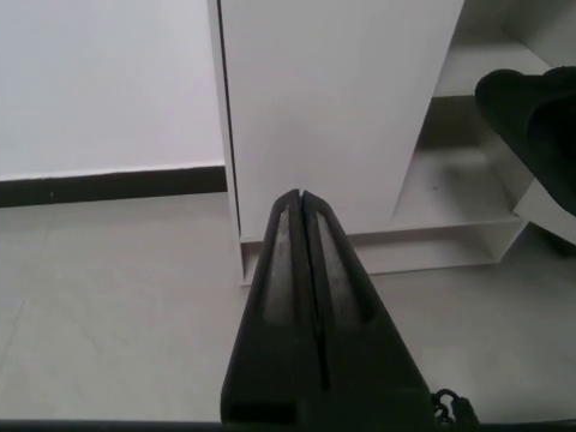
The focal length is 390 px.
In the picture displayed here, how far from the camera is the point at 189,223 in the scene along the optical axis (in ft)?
2.86

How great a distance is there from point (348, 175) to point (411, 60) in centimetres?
18.5

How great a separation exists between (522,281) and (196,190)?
750mm

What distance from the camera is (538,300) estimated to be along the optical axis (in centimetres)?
82.4

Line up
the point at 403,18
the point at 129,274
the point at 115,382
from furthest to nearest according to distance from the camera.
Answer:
the point at 129,274 > the point at 115,382 > the point at 403,18

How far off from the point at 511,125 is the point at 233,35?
0.32m

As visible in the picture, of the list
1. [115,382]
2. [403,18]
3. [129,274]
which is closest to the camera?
[403,18]

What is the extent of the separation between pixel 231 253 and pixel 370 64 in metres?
0.50

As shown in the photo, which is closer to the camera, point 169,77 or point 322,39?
point 322,39

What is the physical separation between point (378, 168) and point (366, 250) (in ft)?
0.91

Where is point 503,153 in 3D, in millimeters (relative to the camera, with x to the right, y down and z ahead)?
(416, -122, 776)

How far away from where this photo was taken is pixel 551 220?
0.70 meters

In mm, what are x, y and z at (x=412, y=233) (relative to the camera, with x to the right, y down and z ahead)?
(266, 38, 858)

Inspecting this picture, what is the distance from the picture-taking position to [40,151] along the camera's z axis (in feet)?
2.62

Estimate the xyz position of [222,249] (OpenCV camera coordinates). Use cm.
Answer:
(-14.4, 7.1, 83.9)

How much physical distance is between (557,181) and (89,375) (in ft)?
2.43

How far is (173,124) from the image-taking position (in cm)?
80.4

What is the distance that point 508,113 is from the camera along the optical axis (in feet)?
1.45

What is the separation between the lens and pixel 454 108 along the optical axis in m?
0.90

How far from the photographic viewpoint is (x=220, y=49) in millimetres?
426

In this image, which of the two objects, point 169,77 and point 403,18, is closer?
point 403,18

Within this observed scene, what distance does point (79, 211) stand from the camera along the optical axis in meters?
0.88

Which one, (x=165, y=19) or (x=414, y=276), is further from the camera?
(x=414, y=276)
